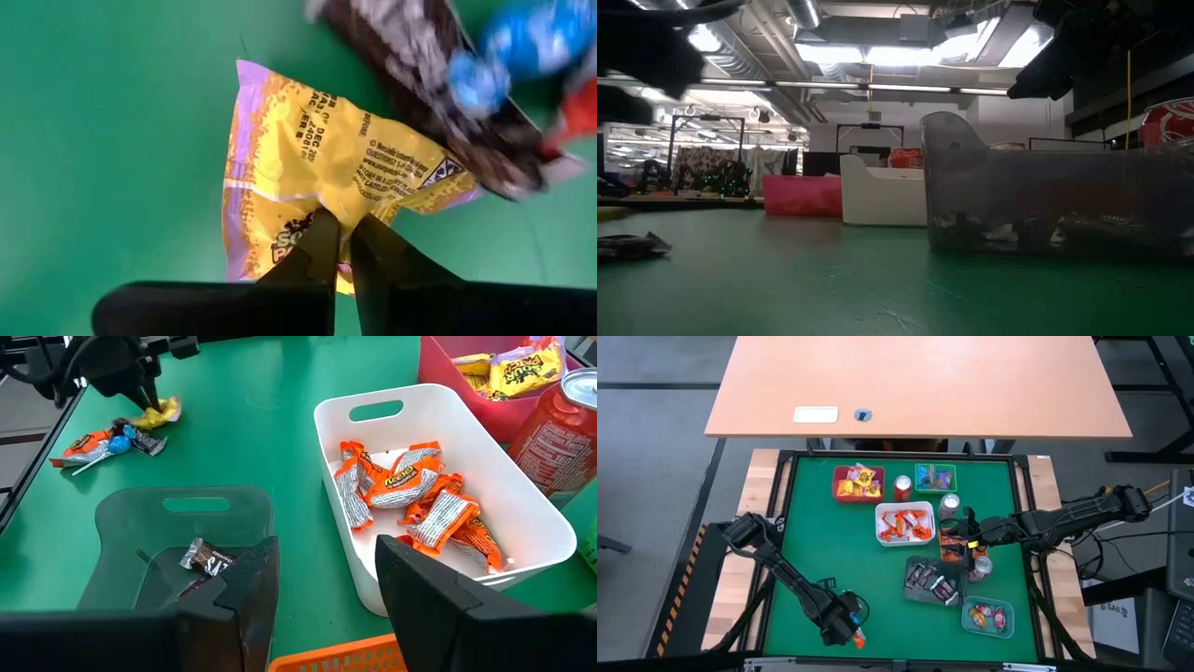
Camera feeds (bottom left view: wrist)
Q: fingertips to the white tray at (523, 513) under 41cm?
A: Yes.
